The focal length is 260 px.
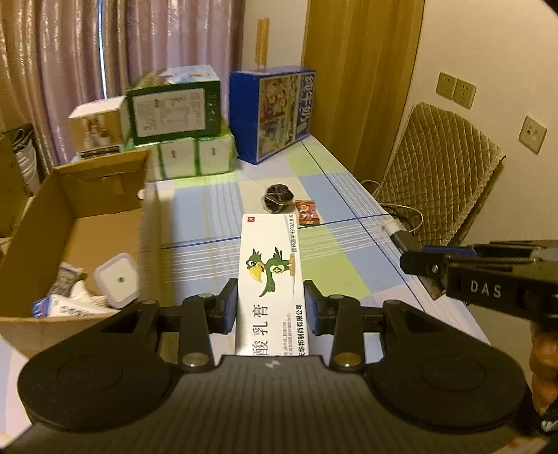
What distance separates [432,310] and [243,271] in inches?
14.63

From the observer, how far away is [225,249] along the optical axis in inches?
17.48

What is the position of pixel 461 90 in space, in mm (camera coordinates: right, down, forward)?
(684, -474, 669)

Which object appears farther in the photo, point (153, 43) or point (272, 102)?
point (153, 43)

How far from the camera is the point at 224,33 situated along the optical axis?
121.6 centimetres

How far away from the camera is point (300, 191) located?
1.949 ft

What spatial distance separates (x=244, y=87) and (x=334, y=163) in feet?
1.076

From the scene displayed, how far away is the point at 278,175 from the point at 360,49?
57.7cm

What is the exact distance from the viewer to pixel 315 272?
420 mm

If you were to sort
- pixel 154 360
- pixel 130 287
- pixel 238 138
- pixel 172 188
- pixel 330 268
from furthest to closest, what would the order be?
1. pixel 238 138
2. pixel 172 188
3. pixel 330 268
4. pixel 130 287
5. pixel 154 360

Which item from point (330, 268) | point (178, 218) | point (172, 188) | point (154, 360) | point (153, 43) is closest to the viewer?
point (154, 360)

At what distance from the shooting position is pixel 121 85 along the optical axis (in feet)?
3.882

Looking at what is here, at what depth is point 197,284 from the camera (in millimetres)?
383

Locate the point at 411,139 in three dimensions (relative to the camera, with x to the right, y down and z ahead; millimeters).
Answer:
(553, -326, 897)

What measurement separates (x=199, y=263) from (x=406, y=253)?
326 millimetres

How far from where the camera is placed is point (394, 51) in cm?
76.8

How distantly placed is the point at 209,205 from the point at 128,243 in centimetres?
18.6

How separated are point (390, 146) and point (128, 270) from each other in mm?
1139

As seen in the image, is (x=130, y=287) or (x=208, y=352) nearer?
(x=208, y=352)

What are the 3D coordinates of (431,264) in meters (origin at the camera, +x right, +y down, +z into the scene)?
(0.115, 0.031, 0.161)

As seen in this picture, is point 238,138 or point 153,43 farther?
point 153,43

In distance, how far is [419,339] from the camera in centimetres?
6.2

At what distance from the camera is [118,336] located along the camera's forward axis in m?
0.063
